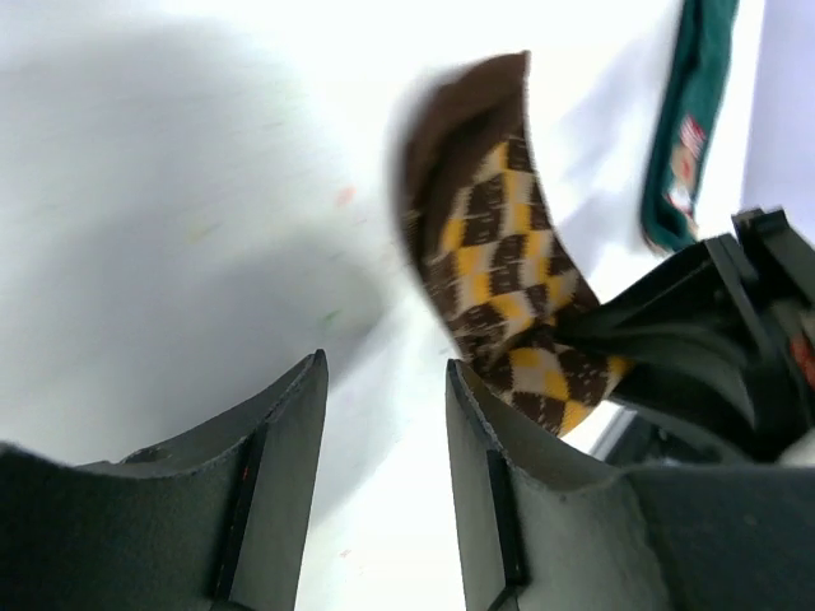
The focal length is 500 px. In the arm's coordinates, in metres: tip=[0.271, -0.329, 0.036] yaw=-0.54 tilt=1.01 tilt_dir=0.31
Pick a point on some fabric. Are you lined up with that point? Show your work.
Fabric: at (497, 270)
Where the gripper would land, going straight down: (337, 352)
Error right in the picture ≈ 0.073 m
Error up in the picture ≈ 0.023 m
Picture right, in the arm's axes = (cos(yaw), sin(yaw)) = (cos(-0.54), sin(-0.54)) = (0.858, -0.514)
Picture up, in the arm's axes = (-sin(yaw), cos(yaw)) = (0.514, 0.858)
Move = error right * picture right + error up * picture up = 0.073 * (0.858, -0.514) + 0.023 * (0.514, 0.858) = (0.074, -0.018) m
Target = tip + move = (0.271, -0.329) + (0.074, -0.018) = (0.345, -0.347) m
Length of the move = sqrt(0.074^2 + (-0.018)^2) = 0.076 m
Lined up (within 0.02 m)? 0.076 >= 0.02, so no
